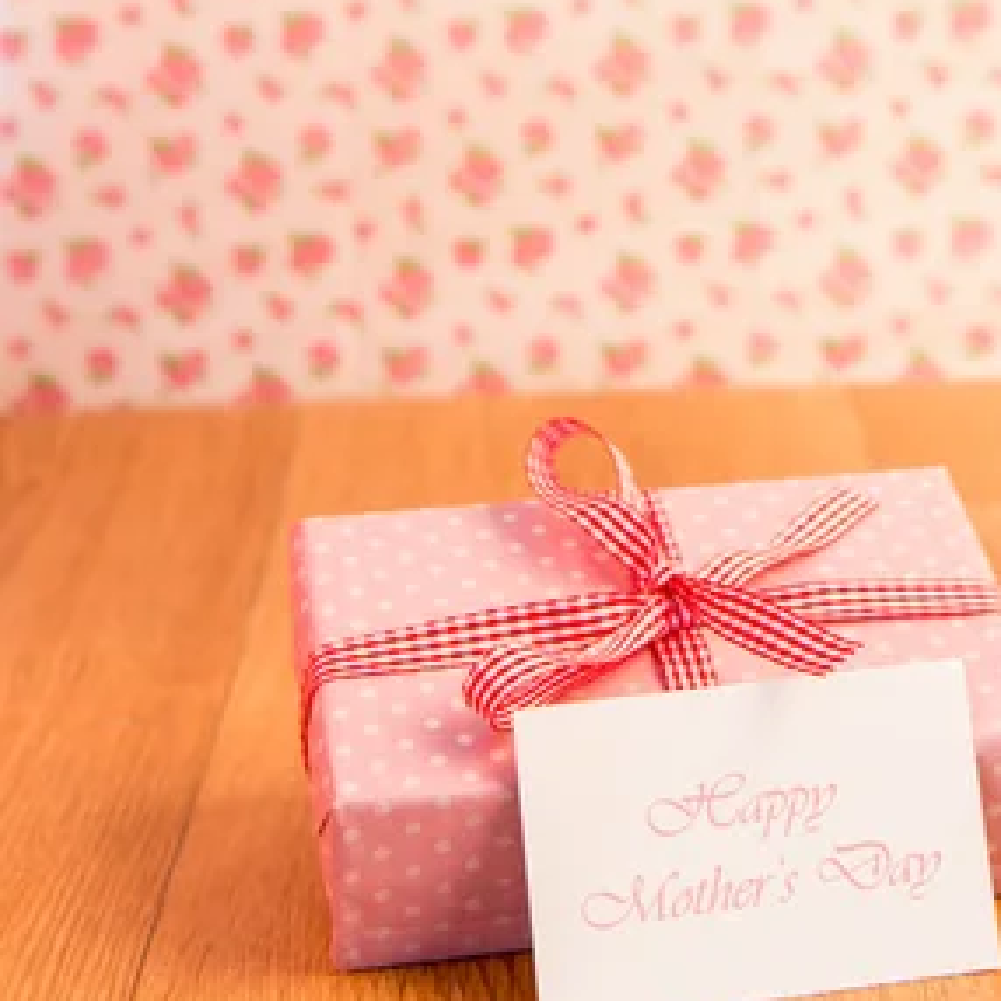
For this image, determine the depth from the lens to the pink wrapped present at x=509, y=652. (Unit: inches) 30.2
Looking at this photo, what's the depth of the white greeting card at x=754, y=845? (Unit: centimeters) 75.9
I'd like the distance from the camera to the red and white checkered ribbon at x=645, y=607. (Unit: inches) 31.2
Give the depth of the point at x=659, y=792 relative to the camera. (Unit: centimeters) 75.8
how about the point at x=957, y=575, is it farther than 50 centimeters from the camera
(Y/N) Y.
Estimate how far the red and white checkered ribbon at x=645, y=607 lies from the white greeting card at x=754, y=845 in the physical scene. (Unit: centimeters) 5.8
